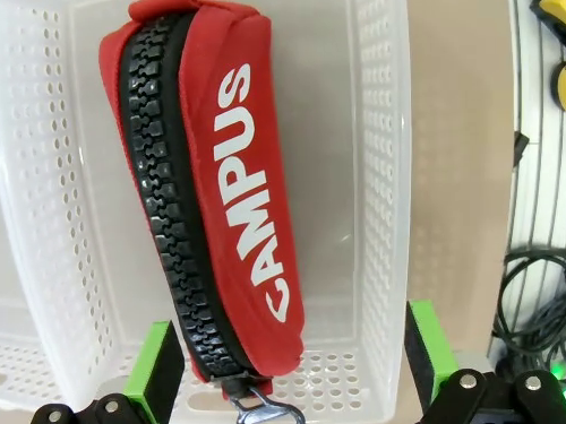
I need to know which of point (x=135, y=18) and point (x=24, y=49) is farther from the camera.

point (x=24, y=49)

How far is point (x=233, y=104) from where the picture was taken? [centimeters]

18.2

Measure how far point (x=233, y=104) and point (x=135, y=18) are from each other. [centimeters]

6.1

Camera-to-point (x=352, y=89) range? [centimeters]

24.3

depth of point (x=559, y=57)
[centimeters]

35.5

Tell me how far into the scene point (x=76, y=249) sits, measured from the camera. [centimeters]

25.6

From the camera, how far is point (x=389, y=412)? [centimeters]

22.6

Work out how far point (x=24, y=49) is from point (x=559, y=57). [centimeters]

48.9

